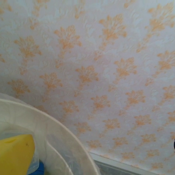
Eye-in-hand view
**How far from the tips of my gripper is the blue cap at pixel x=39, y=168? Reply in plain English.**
Measured at the fingertips, my distance to the blue cap at pixel x=39, y=168 is 7.8 in.

